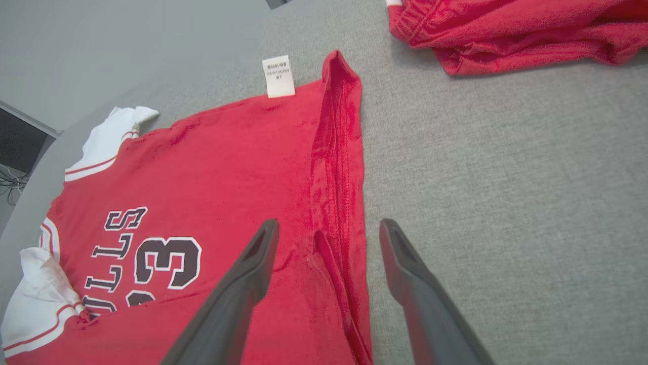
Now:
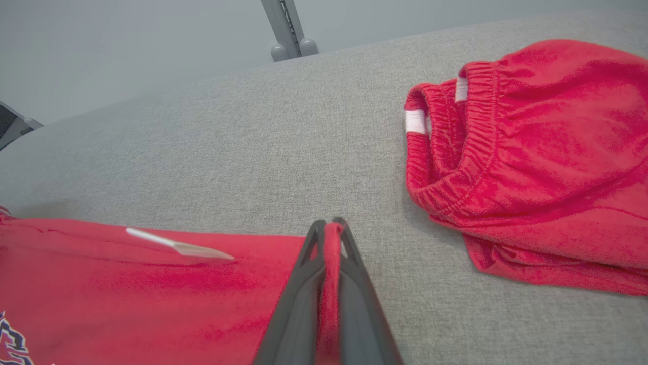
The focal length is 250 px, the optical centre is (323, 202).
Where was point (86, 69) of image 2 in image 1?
[105, 73]
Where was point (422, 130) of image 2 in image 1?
[399, 1]
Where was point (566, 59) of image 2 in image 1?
out of view
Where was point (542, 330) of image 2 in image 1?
[505, 99]
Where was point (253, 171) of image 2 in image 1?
hidden
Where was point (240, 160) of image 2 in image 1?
[260, 71]
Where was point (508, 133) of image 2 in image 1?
out of view
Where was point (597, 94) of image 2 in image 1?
out of view
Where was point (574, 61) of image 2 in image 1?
out of view
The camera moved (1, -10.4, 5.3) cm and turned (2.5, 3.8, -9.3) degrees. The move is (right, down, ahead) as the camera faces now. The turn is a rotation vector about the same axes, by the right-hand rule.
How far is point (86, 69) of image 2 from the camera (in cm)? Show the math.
In image 1: (105, 73)
Lens distortion: too large to triangulate
Depth ≈ 65.9 cm
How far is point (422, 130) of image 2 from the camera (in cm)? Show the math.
In image 1: (399, 1)
Lens distortion: small
With the camera's turn undone = (399, 1) rotated by (-2.5, -3.8, 9.3) degrees = (408, 35)
Disparity in y = 35 - 130 = -95 px
Pixels from centre = 35 - 202 = -167 px
Depth = (focal length · move down - pixels from centre · move ahead) / disparity = (250 · (-10.4) - (-167) · 5.3) / (-95) = (-2600 - (-885.1)) / (-95) = -1714.9 / (-95) = 18.1 cm
